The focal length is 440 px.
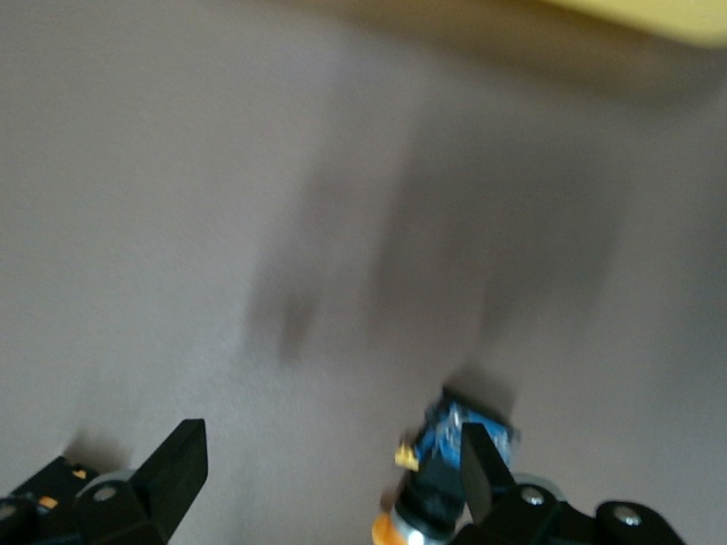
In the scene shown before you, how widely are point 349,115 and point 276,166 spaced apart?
0.134 feet

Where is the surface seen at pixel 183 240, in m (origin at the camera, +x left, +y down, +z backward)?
(0.086, -0.016, -0.205)

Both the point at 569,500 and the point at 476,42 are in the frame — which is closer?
the point at 476,42

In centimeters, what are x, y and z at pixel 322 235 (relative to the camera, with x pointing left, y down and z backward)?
(2.1, -1.8, -20.6)

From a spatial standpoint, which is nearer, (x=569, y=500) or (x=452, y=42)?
(x=452, y=42)

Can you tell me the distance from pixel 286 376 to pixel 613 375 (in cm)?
15.9

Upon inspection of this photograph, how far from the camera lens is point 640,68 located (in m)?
0.197

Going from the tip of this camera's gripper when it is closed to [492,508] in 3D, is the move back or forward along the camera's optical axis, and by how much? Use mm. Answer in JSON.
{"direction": "back", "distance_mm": 55}

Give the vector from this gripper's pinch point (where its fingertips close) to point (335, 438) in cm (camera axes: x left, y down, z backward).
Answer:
(0.4, 2.0, -5.0)

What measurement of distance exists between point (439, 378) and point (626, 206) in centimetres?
12.0

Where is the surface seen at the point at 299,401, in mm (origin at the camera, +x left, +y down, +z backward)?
(32, 61, -212)

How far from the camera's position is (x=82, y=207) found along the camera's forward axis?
20.3 centimetres

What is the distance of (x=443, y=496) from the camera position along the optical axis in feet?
0.609

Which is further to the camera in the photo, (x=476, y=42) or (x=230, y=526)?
(x=230, y=526)

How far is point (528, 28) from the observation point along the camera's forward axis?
0.641ft

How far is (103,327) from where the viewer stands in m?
0.208

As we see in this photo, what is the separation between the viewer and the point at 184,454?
13.2 cm

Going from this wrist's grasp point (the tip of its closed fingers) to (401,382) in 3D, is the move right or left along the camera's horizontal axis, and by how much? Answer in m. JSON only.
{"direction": "right", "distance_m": 0.028}

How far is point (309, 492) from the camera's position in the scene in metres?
0.215

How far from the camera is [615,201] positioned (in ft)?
0.673

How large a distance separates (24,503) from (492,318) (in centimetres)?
17.9

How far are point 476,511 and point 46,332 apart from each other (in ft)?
0.678

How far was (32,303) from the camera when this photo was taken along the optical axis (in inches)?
8.15

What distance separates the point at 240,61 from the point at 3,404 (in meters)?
0.199

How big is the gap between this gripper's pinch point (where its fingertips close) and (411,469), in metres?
0.057
